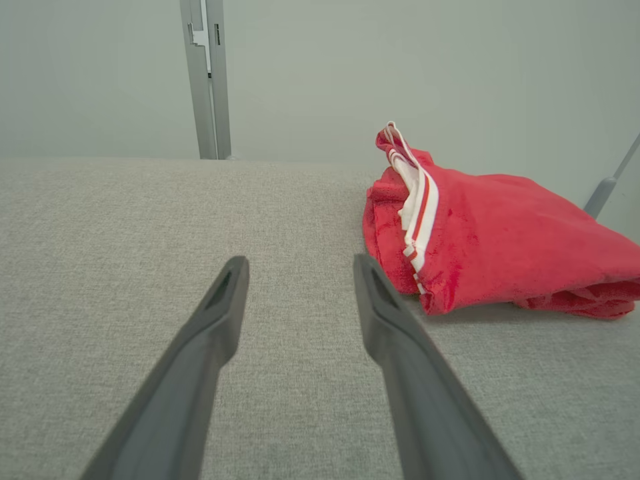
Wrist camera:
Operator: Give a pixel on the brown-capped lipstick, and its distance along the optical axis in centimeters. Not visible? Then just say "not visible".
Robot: not visible
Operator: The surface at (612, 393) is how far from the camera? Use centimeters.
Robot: approximately 21.6 cm
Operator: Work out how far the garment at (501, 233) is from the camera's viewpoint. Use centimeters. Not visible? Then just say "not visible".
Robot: approximately 24.2 cm
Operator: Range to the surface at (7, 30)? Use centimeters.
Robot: approximately 49.4 cm
